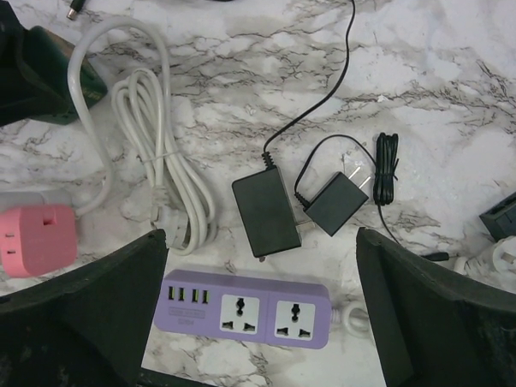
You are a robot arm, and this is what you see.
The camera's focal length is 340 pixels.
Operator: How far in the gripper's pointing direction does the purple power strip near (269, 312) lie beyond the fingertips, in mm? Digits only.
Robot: 32
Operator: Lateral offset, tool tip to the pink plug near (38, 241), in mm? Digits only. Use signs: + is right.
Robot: -184
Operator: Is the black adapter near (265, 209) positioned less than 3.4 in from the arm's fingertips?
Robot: No
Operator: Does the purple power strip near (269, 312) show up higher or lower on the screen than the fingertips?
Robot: Lower
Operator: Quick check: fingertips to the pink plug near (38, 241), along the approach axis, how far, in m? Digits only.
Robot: 0.062
